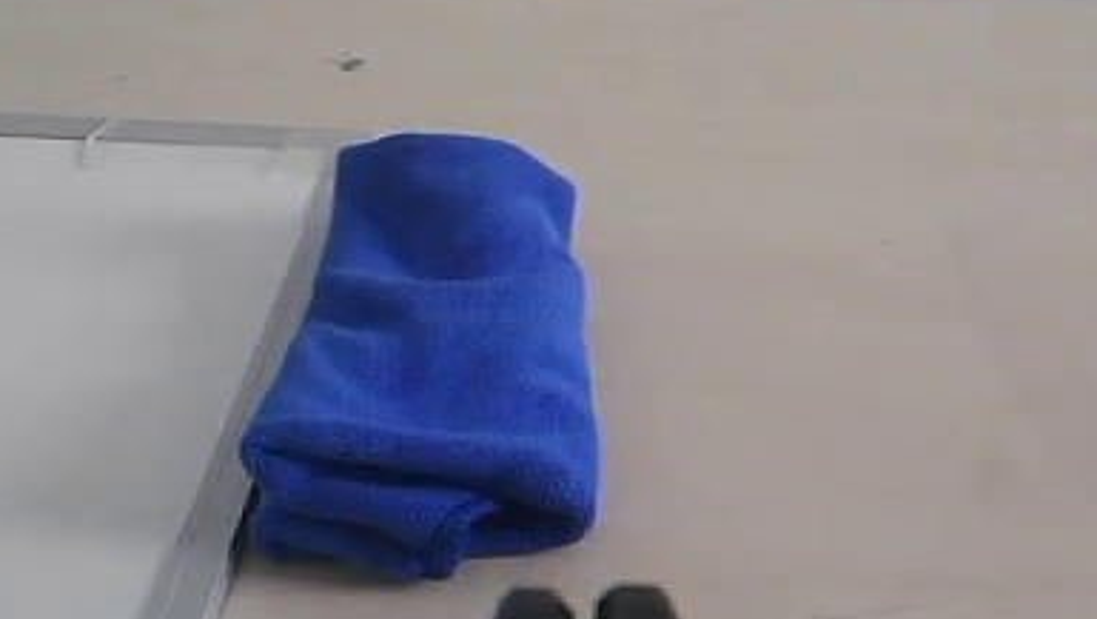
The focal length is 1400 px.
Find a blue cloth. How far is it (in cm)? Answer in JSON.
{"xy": [420, 440], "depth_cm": 35.4}
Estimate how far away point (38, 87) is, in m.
0.563
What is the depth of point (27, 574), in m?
0.351
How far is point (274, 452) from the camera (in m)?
0.350
